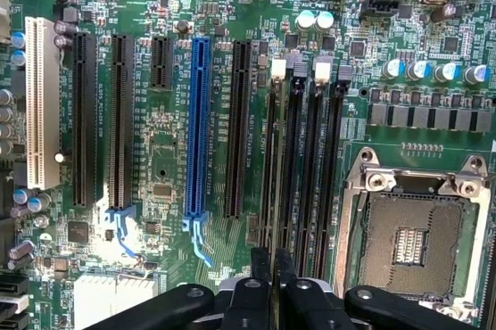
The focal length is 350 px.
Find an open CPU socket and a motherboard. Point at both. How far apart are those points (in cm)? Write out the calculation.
Open CPU socket: at (413, 246), depth ~ 18.8 cm
Motherboard: at (173, 174), depth ~ 19.2 cm
Difference in the image plane ~ 13.5 cm
Depth difference = 19.2 - 18.8 = 0.4 cm
Straight-line distance = sqrt(difference in the image plane**2 + depth difference**2) = sqrt(13.5**2 + 0.4**2) = 13.5 cm
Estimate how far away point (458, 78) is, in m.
0.177
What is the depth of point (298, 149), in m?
0.185
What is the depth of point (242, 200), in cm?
18.7
